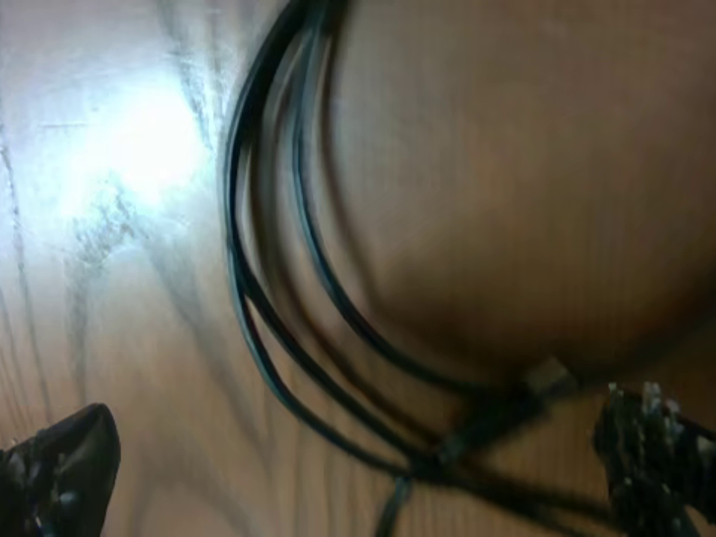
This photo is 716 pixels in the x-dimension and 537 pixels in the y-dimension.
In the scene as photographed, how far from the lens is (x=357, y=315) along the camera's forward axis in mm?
158

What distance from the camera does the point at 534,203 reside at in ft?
0.460

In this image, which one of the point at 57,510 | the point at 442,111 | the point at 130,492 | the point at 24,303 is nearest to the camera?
the point at 57,510

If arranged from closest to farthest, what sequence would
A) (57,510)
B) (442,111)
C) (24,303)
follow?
(57,510)
(442,111)
(24,303)

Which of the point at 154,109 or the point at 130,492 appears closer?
the point at 154,109

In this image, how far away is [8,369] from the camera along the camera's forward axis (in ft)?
0.603

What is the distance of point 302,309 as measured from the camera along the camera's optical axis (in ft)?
0.524

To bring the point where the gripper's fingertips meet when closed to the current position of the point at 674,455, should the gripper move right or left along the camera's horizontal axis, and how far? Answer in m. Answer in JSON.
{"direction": "right", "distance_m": 0.052}

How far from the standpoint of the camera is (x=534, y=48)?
0.128m

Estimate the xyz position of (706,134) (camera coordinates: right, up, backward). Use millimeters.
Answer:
(92, 35, -129)

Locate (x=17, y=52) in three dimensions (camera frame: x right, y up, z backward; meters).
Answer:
(-0.107, 0.067, -0.146)

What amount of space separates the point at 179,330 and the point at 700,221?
0.165 m

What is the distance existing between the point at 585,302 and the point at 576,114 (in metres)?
0.055

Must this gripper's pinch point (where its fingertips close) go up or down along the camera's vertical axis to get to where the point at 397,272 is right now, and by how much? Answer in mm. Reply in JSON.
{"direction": "up", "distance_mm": 33}

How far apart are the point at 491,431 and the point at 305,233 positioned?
9.1cm

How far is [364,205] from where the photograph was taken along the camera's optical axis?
0.147 metres

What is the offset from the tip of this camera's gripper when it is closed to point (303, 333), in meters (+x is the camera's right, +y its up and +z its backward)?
(-0.015, 0.013, -0.067)

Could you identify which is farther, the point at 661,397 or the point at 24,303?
the point at 24,303

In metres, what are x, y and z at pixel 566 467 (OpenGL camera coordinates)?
(0.070, -0.067, -0.165)

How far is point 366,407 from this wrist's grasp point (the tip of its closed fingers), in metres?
0.074

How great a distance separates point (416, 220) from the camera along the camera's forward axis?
14.6cm

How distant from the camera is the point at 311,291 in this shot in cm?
15.7

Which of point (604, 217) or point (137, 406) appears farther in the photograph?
point (137, 406)

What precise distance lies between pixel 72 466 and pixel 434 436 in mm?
118

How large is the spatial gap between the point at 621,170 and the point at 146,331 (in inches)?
6.30

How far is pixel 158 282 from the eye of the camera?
16.4 centimetres

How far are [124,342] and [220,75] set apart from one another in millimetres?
100
